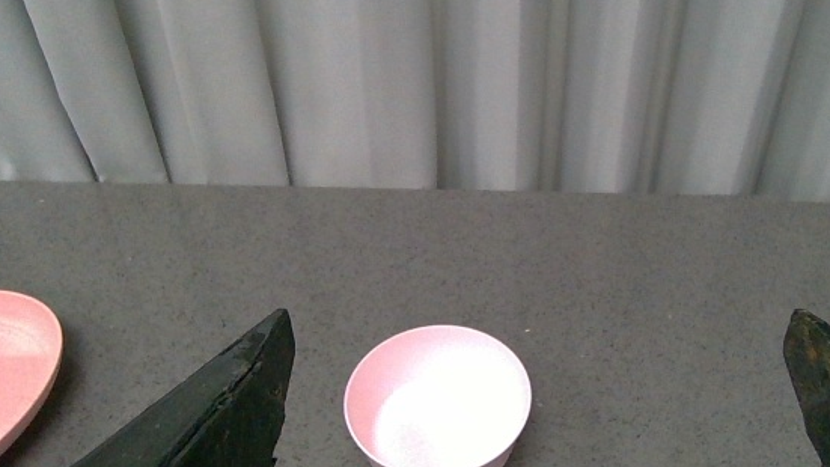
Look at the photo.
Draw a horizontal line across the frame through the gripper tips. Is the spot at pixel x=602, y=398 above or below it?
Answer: below
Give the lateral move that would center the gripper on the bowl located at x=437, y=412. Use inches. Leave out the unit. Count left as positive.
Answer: 1.5
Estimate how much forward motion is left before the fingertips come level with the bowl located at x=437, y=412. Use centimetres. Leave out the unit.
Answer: 21.6
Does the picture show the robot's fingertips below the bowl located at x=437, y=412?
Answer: no
